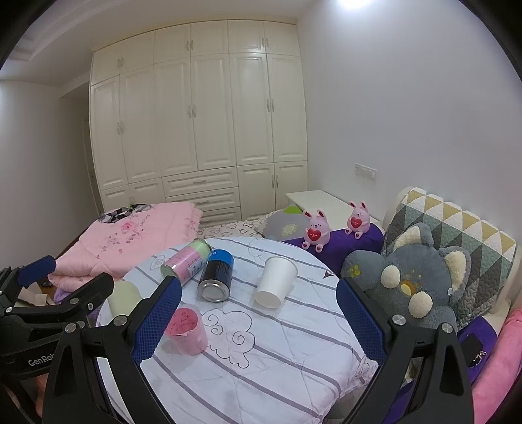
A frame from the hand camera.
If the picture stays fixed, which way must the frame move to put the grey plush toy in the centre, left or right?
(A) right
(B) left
A
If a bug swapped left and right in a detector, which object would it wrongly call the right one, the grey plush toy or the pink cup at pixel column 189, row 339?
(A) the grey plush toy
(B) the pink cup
B
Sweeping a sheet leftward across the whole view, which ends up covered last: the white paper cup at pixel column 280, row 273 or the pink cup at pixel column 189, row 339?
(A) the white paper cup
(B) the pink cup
B
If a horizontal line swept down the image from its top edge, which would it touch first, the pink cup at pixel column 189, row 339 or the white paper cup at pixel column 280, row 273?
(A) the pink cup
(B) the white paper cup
B
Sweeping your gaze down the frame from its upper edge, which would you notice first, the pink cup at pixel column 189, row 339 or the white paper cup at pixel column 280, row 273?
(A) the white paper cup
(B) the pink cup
A
